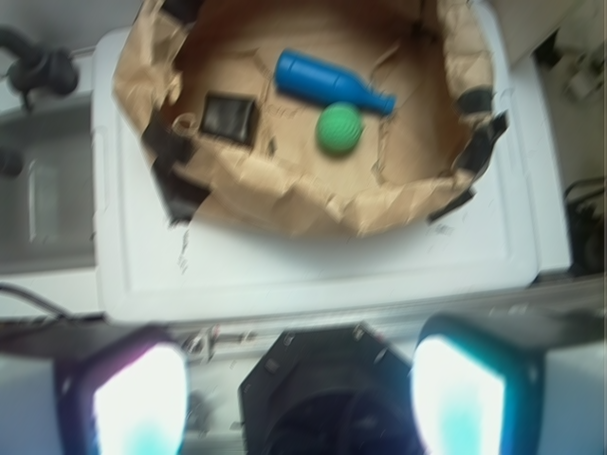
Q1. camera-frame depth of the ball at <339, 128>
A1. The ball at <339, 128> sits about 26.1 cm away.

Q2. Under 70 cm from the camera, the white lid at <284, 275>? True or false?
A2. True.

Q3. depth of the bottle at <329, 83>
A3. 27.2 cm, roughly.

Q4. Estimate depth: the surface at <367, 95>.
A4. Close to 28.0 cm.

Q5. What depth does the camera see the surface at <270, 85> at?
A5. 29.6 cm, roughly.

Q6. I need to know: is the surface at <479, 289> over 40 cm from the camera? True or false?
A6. False.

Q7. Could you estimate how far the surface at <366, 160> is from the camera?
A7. The surface at <366, 160> sits about 29.1 cm away.

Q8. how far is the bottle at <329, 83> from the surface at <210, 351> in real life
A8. Roughly 26.1 cm.

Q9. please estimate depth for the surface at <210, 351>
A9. About 27.9 cm.

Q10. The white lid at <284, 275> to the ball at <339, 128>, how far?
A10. roughly 13.7 cm

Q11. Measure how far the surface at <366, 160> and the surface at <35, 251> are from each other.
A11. I'd say 34.4 cm.

